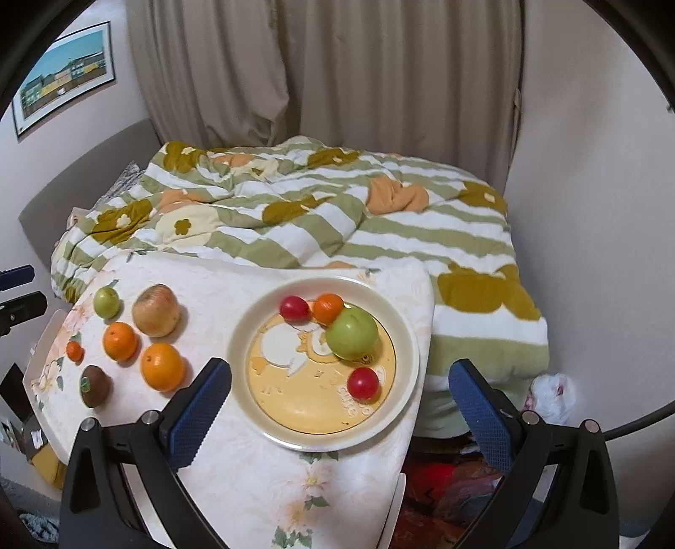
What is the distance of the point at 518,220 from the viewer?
85.6 centimetres

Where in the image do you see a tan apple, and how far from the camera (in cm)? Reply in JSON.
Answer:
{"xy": [156, 310], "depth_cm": 26.4}

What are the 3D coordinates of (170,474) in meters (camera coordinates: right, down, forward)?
(-0.041, 0.045, 0.041)

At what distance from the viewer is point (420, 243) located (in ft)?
2.22

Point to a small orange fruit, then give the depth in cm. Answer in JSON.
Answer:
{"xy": [328, 307], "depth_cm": 28.0}

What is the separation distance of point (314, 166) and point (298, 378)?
0.98 metres

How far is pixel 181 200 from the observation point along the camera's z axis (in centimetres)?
85.0

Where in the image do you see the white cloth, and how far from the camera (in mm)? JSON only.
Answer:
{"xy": [219, 291], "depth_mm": 348}

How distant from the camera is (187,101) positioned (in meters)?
1.04

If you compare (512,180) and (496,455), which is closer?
(496,455)

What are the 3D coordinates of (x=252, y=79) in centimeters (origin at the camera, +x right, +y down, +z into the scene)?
(-41.9, -102.1, 90.6)

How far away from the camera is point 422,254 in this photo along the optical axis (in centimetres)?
62.3

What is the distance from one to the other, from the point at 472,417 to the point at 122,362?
16.30 inches

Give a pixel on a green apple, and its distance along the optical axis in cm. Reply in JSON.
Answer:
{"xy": [353, 332], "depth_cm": 24.0}

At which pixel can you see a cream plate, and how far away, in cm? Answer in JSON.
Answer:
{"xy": [405, 338], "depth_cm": 25.8}

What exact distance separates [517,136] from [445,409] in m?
1.13

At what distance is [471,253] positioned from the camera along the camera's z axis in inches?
24.96

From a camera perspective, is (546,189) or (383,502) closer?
(383,502)

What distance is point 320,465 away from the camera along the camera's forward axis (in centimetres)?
20.2

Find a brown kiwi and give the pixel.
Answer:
[95, 385]

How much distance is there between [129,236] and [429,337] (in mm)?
1147

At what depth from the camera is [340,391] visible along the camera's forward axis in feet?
0.81

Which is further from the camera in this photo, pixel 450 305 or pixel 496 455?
pixel 450 305
